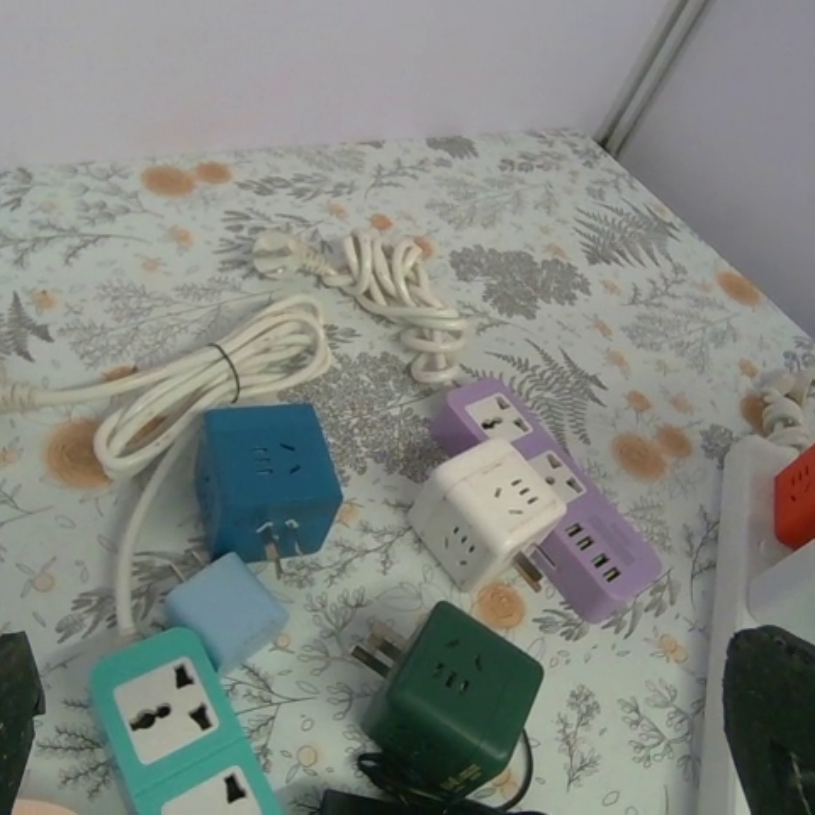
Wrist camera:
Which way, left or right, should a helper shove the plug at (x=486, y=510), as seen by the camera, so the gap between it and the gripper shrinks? left
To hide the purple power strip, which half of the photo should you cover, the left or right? right
